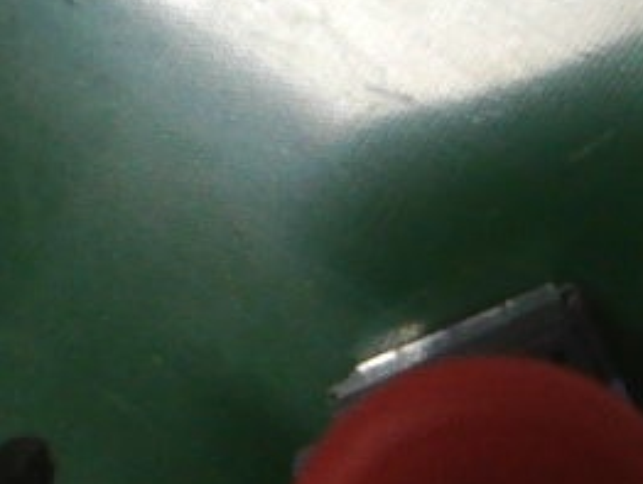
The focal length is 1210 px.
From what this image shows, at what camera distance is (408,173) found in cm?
17.6

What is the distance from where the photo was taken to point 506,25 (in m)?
0.172

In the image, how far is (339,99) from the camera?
177 millimetres

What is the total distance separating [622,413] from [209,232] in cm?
9.2

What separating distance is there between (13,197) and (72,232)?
10mm

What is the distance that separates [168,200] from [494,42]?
0.176ft

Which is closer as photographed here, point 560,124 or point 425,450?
point 425,450

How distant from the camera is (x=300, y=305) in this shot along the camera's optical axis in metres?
0.180

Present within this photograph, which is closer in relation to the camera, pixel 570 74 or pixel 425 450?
pixel 425 450

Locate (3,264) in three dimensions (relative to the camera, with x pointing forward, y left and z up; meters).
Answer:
(0.186, 0.048, -0.003)

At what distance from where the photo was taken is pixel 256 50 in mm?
178

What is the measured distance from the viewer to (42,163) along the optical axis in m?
0.185

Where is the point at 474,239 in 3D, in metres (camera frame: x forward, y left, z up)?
(0.175, -0.022, 0.000)

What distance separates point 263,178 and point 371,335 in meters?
0.028

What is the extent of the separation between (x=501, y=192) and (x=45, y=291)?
0.230 ft

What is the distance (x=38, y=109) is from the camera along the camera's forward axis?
18.4cm

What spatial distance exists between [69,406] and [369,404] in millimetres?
92

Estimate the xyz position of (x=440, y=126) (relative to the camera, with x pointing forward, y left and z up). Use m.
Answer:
(0.175, -0.017, 0.017)

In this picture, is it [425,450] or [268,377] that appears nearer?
[425,450]

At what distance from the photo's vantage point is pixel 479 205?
0.573ft

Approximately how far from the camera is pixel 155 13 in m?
0.180
